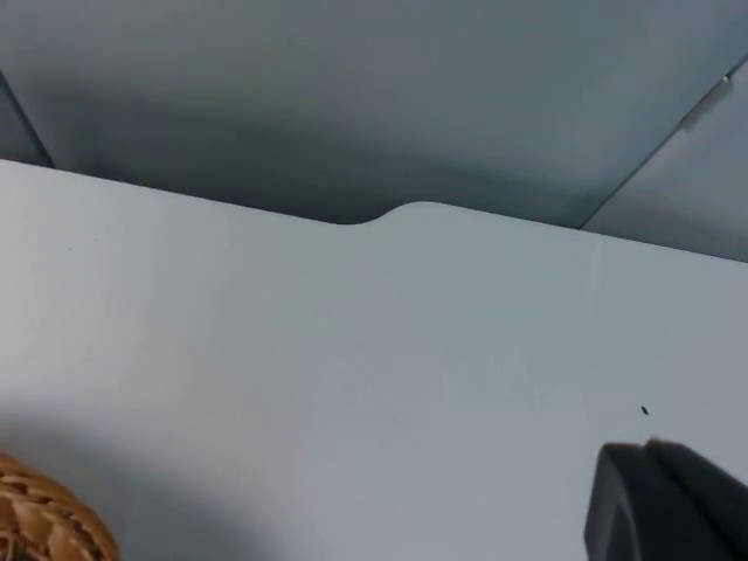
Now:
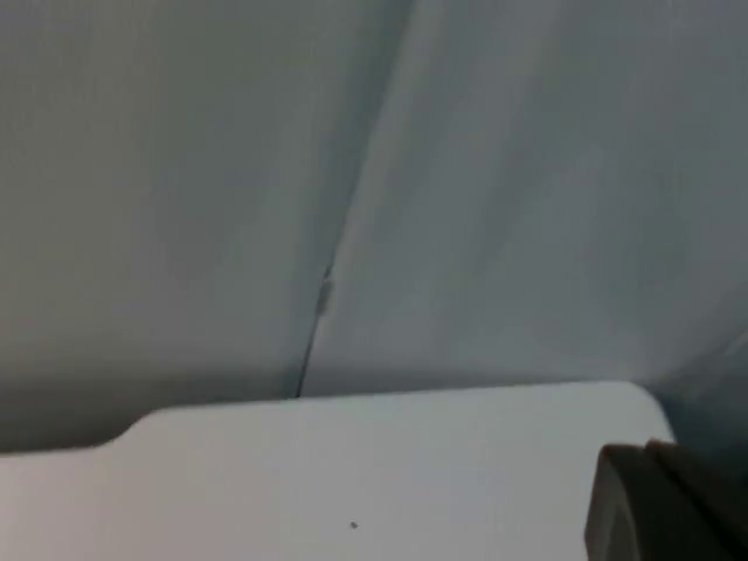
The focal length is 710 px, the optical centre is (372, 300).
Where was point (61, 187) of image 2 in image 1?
out of view
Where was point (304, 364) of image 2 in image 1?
[611, 193]
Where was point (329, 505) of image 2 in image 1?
[603, 379]
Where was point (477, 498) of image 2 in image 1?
out of view
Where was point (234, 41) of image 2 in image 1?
out of view
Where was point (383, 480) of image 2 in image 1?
[679, 368]
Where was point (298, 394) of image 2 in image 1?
[580, 228]
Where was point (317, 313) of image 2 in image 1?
[674, 125]
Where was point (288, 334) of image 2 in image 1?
[614, 147]
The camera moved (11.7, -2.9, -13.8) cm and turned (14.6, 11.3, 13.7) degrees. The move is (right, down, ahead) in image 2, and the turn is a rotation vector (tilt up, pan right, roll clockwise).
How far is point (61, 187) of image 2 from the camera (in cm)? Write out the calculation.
In image 1: out of view, so can't triangulate
Depth by eye ≈ 45.2 cm
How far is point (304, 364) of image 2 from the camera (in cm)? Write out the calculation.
In image 1: (611, 193)
Lens distortion: small
Corrected for the turn = (611, 193) rotated by (-14.6, -11.3, -13.7) degrees = (453, 340)
Shift in x = 453 - 304 = 149 px
Pixels from centre = 453 - 372 = 81 px
Depth = (focal length · move right - pixels from centre · move ahead) / shift = (710 · 11.7 - 81 · (-13.8)) / 149 = (8307 - (-1117.8)) / 149 = 9424.8 / 149 = 63.3 cm
